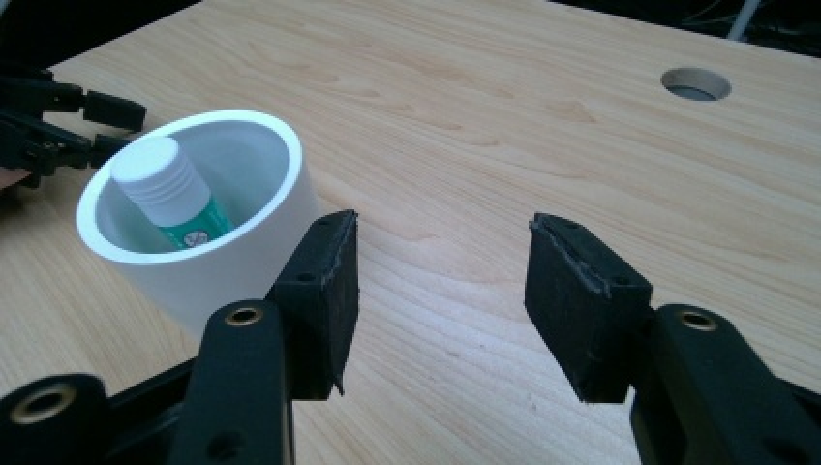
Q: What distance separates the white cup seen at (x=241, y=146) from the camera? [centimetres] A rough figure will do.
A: 20 centimetres
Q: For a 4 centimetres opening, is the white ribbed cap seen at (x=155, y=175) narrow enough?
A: yes
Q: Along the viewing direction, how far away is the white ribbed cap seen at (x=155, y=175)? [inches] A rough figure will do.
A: 6 inches
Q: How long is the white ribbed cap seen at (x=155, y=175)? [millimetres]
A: 34 millimetres
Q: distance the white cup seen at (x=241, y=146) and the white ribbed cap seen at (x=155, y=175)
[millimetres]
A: 52 millimetres
